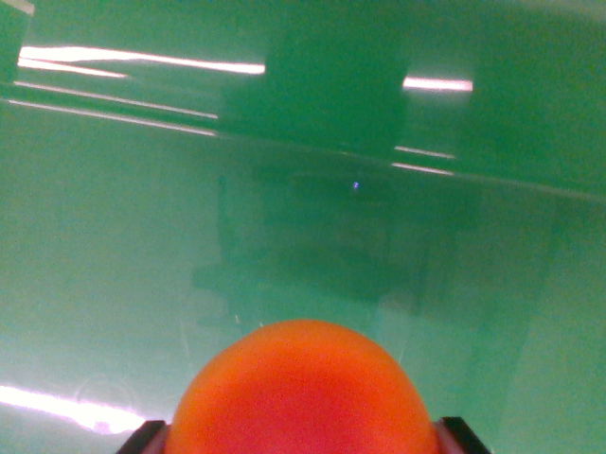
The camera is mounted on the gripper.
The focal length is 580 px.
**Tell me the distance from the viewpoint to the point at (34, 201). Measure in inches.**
It's 9.0 inches away.

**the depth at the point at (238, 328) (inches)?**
It's roughly 9.2 inches from the lens.

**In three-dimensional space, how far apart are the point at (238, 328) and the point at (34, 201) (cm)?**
Looks like 9.4 centimetres.

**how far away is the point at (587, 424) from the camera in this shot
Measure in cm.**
24.0 centimetres.

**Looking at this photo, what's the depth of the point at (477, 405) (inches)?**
The point at (477, 405) sits about 9.4 inches away.

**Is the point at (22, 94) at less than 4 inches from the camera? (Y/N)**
N

